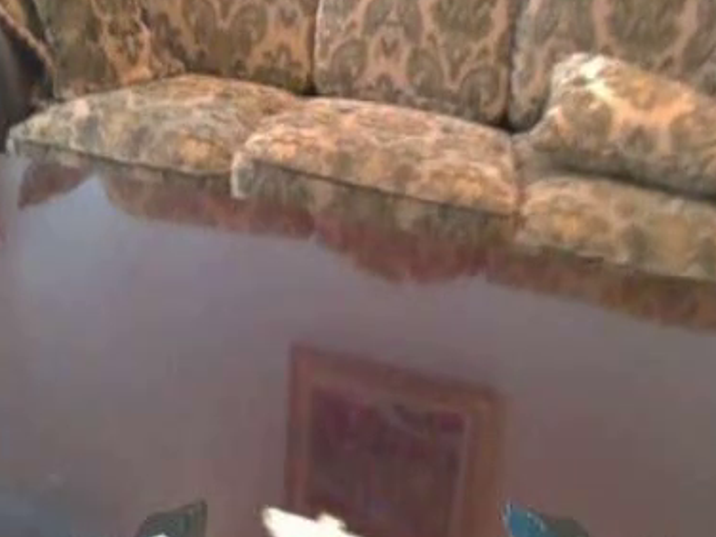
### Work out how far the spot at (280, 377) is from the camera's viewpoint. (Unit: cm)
51.9 cm.

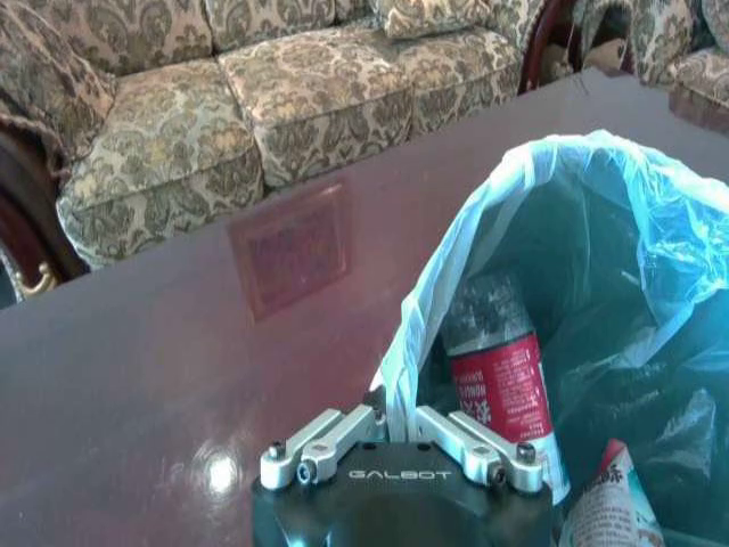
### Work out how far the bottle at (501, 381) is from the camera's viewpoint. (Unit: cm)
25.1 cm.

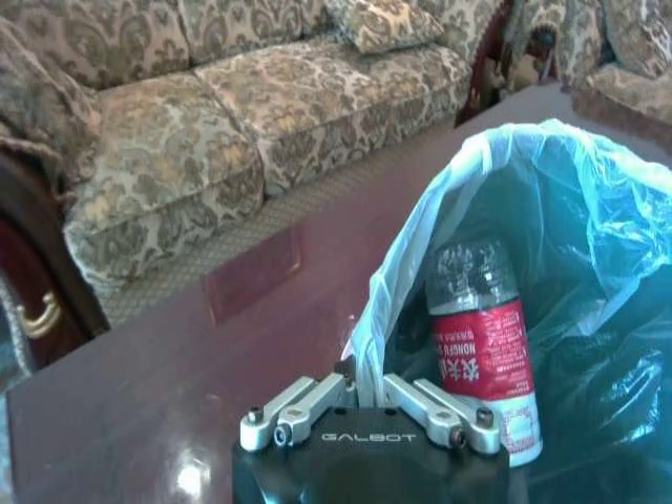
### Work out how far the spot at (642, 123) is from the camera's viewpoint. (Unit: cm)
108.0 cm.

